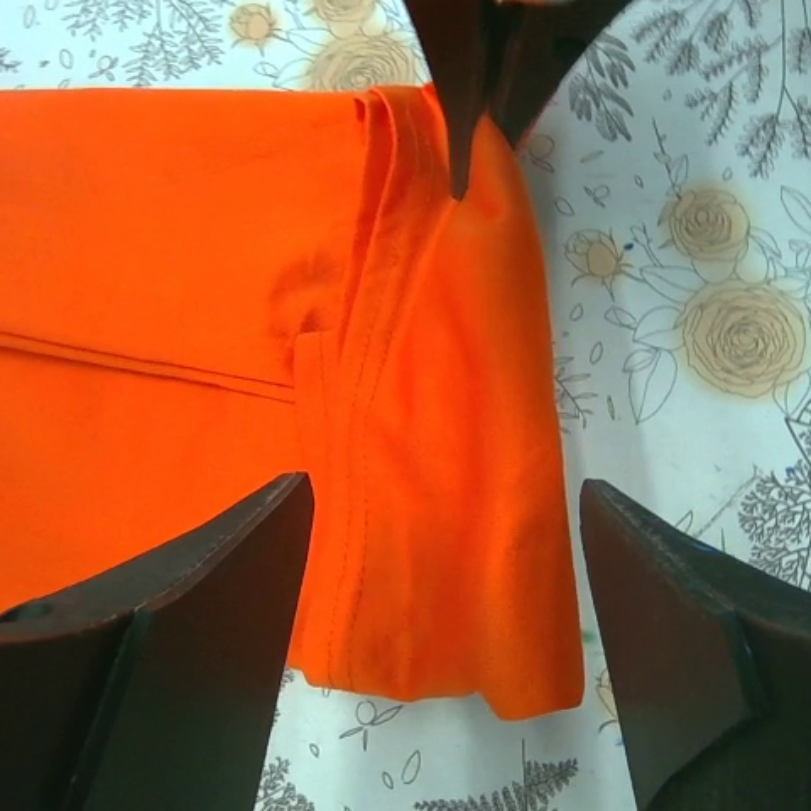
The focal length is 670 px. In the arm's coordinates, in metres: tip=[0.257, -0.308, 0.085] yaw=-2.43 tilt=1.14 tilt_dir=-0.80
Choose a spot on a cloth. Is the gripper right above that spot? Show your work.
Cloth: at (125, 254)
Going straight down, the gripper lands at: (464, 511)
Error right in the picture ≈ -0.127 m
Error up in the picture ≈ 0.096 m
Picture right, in the arm's axes = (cos(yaw), sin(yaw)) = (cos(-2.43), sin(-2.43)) = (-0.757, -0.653)
Picture up, in the arm's axes = (-sin(yaw), cos(yaw)) = (0.653, -0.757)
Move = error right × picture right + error up × picture up = -0.127 × (-0.757, -0.653) + 0.096 × (0.653, -0.757) = (0.159, 0.010) m
New position = tip + move = (0.257, -0.308) + (0.159, 0.010) = (0.416, -0.298) m
Distance to move = √(0.159² + 0.010²) = 0.159 m
Lined up (within 0.02 m)? 0.159 ≥ 0.02, so no
